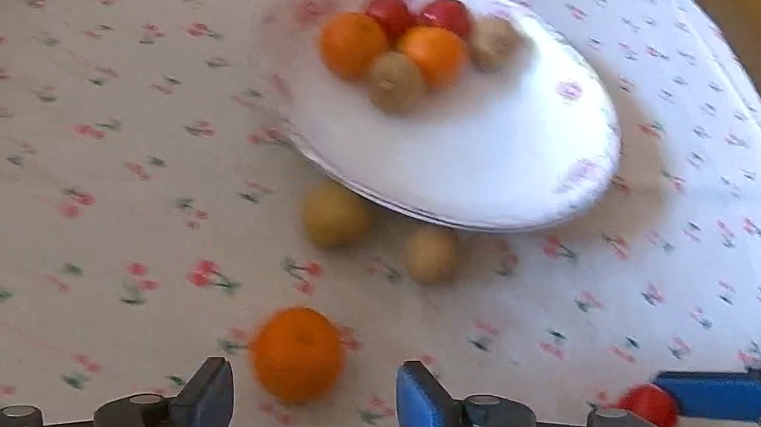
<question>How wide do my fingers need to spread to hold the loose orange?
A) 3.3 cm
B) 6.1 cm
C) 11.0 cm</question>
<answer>A)</answer>
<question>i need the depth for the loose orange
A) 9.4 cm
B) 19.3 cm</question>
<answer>B)</answer>
